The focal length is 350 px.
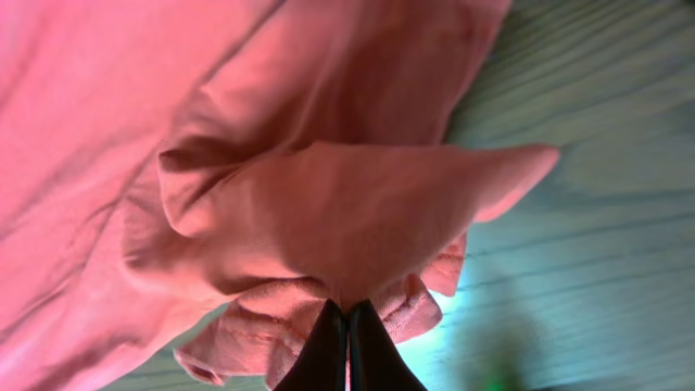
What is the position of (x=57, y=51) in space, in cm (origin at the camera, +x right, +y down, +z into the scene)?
(-17.3, -8.6, 21.0)

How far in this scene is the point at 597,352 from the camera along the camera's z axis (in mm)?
230

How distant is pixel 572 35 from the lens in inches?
6.91

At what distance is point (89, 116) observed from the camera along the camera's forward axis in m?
0.21

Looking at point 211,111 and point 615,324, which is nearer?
point 211,111

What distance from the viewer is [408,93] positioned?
174 millimetres

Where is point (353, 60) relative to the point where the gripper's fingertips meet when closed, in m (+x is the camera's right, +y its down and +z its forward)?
(0.005, -0.101, 0.080)

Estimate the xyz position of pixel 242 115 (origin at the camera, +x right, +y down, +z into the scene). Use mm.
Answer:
(-55, -42, 190)

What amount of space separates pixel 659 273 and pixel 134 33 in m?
0.34

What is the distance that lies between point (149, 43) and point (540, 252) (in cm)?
26.2

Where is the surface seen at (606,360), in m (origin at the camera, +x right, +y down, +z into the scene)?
(0.173, 0.110, 0.230)

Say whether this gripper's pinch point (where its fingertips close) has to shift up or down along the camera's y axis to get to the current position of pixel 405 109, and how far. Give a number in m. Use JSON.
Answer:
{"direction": "up", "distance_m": 0.077}

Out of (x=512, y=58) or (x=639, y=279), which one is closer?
(x=512, y=58)

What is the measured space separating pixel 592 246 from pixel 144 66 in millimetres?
283

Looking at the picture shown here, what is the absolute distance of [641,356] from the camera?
8.87 inches

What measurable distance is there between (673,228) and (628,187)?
1.43 inches

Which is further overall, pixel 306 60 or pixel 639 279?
pixel 639 279

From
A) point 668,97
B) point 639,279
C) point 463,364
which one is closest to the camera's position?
point 668,97

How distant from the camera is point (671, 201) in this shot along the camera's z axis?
192mm

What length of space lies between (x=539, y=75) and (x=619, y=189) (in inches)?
3.13

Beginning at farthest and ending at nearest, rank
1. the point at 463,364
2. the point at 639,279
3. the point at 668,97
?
the point at 463,364 → the point at 639,279 → the point at 668,97

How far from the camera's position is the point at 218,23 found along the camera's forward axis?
7.46 inches

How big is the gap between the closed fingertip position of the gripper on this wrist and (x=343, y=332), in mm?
17

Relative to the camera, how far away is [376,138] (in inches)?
7.02

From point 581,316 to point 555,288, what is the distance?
27mm

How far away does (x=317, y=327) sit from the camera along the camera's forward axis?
0.241 ft

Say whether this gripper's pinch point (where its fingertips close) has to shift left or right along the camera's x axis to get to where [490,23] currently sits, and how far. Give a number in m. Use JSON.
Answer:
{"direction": "right", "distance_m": 0.075}
